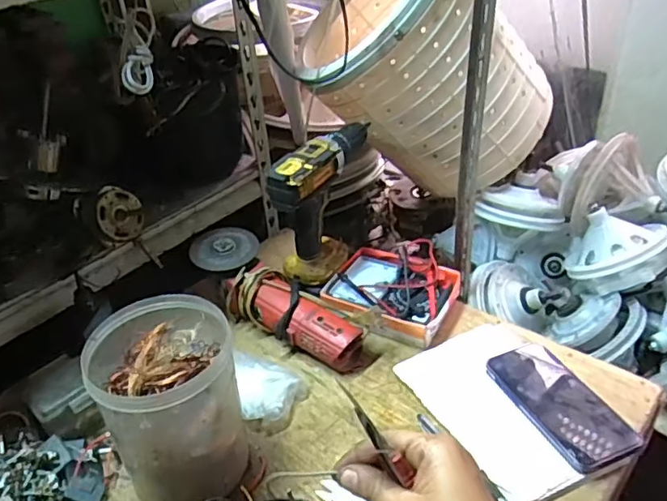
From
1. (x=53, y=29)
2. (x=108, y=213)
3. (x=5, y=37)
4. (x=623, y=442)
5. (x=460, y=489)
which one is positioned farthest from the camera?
(x=53, y=29)

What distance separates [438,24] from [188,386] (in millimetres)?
568

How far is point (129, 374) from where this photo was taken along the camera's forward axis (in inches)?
20.44

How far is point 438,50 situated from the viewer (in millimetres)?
780

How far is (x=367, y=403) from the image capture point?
2.198ft

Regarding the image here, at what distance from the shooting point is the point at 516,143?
89.0cm

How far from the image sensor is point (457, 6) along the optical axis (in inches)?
30.13

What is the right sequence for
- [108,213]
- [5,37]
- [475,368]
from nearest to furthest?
1. [475,368]
2. [108,213]
3. [5,37]

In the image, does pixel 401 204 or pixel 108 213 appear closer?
pixel 108 213

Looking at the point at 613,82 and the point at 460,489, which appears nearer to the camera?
the point at 460,489

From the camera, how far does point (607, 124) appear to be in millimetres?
1154

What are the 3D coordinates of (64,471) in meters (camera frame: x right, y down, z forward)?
(-0.284, 0.233, 0.581)

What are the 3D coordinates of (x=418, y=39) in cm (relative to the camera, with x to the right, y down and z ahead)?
(11.2, -28.1, 75.9)

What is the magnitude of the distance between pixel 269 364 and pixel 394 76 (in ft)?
1.395

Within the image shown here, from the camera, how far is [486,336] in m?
0.732

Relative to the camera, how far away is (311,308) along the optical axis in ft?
2.393

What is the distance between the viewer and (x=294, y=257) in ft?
2.681

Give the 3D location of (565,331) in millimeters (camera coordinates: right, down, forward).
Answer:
(344, 120, 861)

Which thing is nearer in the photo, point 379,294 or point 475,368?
point 475,368

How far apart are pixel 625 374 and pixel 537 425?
0.146 m

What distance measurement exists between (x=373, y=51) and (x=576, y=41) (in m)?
0.421

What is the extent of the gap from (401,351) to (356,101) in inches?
14.40

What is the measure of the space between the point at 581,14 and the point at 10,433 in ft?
3.323
